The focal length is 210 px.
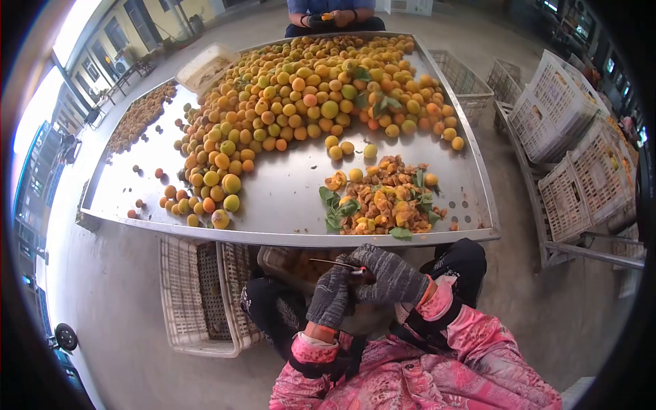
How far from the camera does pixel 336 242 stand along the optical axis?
0.407 m

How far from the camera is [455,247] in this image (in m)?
0.366

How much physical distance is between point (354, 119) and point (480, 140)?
82.7 cm

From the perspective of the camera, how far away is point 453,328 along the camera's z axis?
0.244 meters

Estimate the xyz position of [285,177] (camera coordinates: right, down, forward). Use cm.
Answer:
(-12.5, -4.6, 55.0)

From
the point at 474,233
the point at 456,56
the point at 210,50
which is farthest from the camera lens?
the point at 456,56

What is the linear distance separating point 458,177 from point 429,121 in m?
0.188

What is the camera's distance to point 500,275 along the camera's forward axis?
26.19 inches

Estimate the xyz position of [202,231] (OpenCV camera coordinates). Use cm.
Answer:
(-31.9, 9.0, 44.1)

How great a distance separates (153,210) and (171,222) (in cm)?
12.8

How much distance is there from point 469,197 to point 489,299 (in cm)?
59.2

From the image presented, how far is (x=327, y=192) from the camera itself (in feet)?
1.645

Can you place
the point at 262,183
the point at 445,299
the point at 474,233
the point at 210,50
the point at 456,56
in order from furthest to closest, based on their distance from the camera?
the point at 456,56
the point at 210,50
the point at 262,183
the point at 474,233
the point at 445,299

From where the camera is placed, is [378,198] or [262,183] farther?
[262,183]

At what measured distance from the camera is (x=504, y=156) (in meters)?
0.834

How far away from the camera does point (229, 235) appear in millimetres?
445

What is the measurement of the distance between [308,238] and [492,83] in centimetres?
164.8

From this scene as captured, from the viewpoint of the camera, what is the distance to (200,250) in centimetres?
85.4

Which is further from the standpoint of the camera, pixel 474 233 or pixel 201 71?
pixel 201 71

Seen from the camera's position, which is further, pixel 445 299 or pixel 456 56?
pixel 456 56

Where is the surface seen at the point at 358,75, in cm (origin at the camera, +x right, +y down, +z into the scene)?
(7.6, -34.6, 53.2)

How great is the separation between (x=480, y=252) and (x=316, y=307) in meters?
0.329

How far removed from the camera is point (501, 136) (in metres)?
0.886
